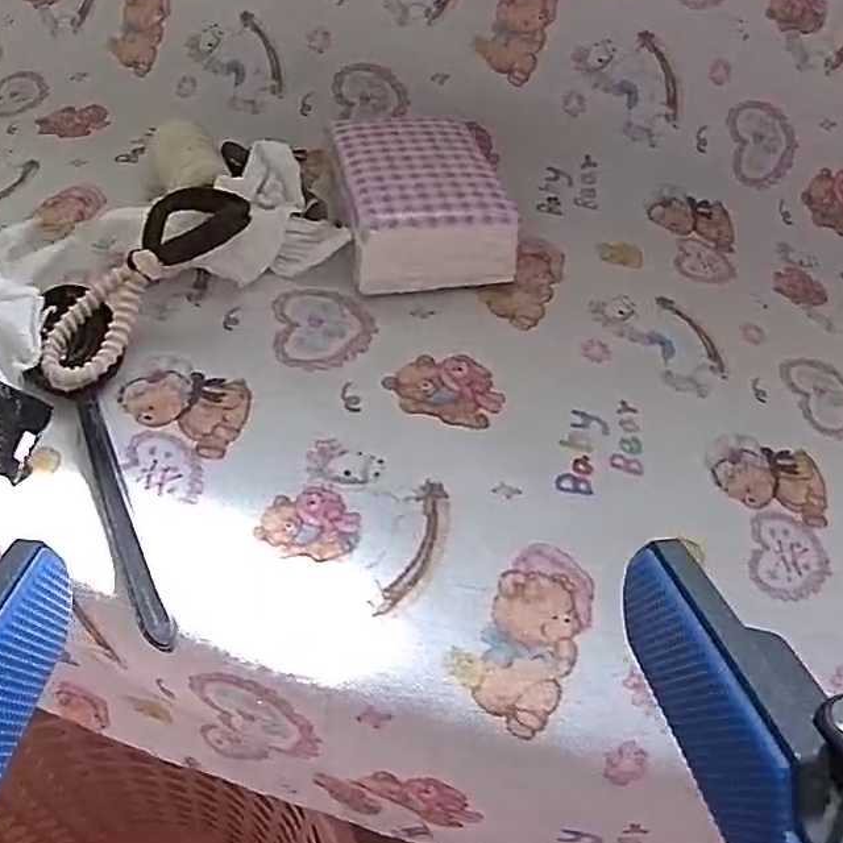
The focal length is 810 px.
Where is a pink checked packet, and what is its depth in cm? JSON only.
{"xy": [426, 210], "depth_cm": 24.5}
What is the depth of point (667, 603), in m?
0.10
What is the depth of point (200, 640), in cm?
17.0
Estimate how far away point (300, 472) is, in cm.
20.4
